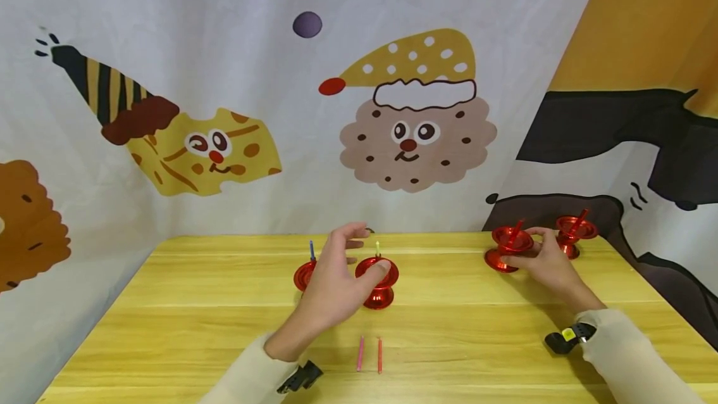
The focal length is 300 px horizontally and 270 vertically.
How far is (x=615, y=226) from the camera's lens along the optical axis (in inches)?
26.03

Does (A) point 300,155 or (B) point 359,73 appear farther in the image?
(A) point 300,155

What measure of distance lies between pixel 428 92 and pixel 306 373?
45.5 cm

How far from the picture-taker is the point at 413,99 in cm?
46.4

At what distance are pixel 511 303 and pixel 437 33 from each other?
0.503 m

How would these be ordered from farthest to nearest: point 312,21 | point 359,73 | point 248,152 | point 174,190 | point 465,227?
point 465,227 > point 174,190 > point 248,152 > point 359,73 > point 312,21

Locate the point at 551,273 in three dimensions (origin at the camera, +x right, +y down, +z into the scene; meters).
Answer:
(0.316, 0.129, 0.486)

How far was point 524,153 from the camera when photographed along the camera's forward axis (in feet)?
1.800

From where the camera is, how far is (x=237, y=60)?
0.416 m

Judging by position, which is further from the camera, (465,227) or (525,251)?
(465,227)

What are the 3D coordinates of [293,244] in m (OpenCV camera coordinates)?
(-0.149, 0.108, 0.670)

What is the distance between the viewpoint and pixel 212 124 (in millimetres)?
481

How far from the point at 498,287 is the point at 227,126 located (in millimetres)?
582

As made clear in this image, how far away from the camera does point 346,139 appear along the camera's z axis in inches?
20.04

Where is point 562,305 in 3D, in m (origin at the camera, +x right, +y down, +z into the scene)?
(0.365, 0.204, 0.530)

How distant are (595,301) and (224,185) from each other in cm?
65.6

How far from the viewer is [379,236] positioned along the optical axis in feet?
2.211

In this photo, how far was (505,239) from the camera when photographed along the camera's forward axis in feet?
1.915

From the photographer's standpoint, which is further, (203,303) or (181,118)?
(203,303)

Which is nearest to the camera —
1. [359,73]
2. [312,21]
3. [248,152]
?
[312,21]

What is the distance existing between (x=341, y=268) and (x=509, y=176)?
1.400ft

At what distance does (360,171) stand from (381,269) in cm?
26.6

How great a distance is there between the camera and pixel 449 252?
2.104 ft
